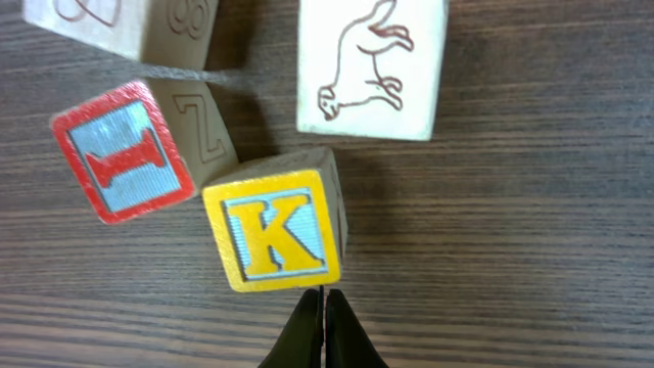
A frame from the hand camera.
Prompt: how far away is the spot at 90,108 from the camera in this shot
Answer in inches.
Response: The camera is separated from the spot at 90,108 by 3.0 in.

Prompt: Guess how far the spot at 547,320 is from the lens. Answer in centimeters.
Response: The spot at 547,320 has a depth from the camera of 11.0 cm.

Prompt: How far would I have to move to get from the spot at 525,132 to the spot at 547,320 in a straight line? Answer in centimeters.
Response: The direct distance between the spot at 525,132 and the spot at 547,320 works out to 6.5 cm.

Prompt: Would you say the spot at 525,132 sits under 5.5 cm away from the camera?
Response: no

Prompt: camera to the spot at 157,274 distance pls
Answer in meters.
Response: Relative to the camera, the spot at 157,274 sits at a depth of 0.124 m.

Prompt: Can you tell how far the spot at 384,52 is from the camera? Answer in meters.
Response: The spot at 384,52 lies at roughly 0.066 m from the camera.

